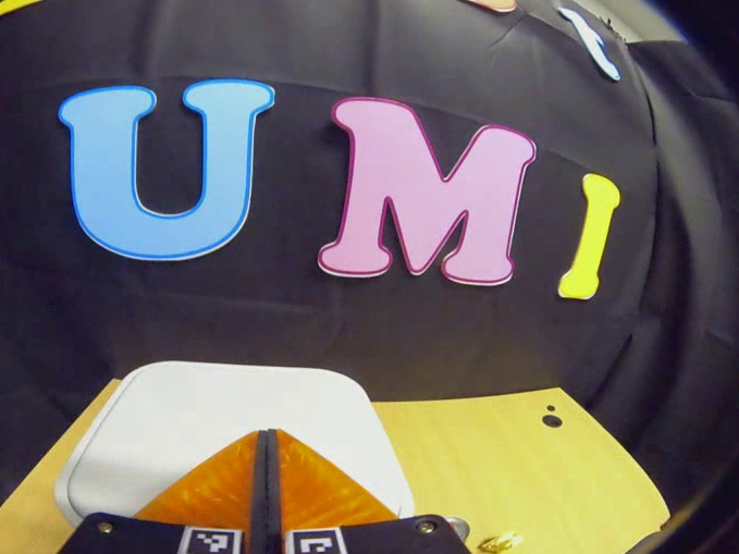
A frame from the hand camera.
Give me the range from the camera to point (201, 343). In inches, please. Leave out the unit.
21.1
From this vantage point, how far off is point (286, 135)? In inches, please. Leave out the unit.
17.8
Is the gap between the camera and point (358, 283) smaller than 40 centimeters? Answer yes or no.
no
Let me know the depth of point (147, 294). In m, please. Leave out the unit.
0.477
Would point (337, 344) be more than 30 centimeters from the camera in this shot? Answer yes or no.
yes
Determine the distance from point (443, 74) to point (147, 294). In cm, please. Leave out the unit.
64.5
